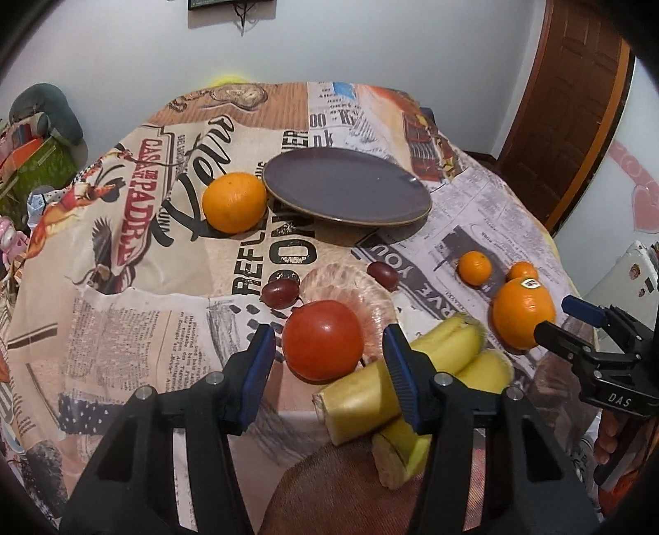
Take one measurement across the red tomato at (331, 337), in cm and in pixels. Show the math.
True size ~ 4.6 cm
Edges: (282, 349), (361, 331)
Apparent size = sqrt((361 - 282)**2 + (349 - 331)**2) = 81 px
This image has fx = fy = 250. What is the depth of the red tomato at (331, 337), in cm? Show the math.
Distance from the camera = focal length * true size / apparent size = 250 * 4.6 / 81 = 14.2 cm
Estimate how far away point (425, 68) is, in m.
1.104
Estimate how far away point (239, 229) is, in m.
0.219
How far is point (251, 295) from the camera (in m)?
0.185
